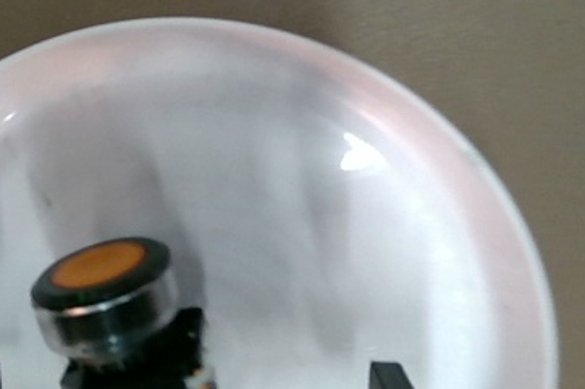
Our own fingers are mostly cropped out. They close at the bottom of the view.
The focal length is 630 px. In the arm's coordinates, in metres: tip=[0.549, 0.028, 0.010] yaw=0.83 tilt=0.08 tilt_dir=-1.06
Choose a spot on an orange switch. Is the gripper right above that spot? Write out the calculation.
Orange switch: at (122, 381)
Spot straight below the gripper: (190, 376)
Error right in the image ≈ -0.014 m
Error up in the image ≈ 0.008 m
Image right, in the arm's axes = (cos(yaw), sin(yaw)) = (cos(0.83), sin(0.83)) = (0.675, 0.738)
Image up, in the arm's axes = (-sin(yaw), cos(yaw)) = (-0.738, 0.675)
Move = error right · image right + error up · image up = -0.014 · (0.675, 0.738) + 0.008 · (-0.738, 0.675) = (-0.015, -0.005) m
Target = tip + move = (0.549, 0.028) + (-0.015, -0.005) = (0.534, 0.023) m
Distance to move = √((-0.015)² + (-0.005)²) = 0.016 m
Lined up (within 0.02 m)? 0.016 < 0.02, so yes
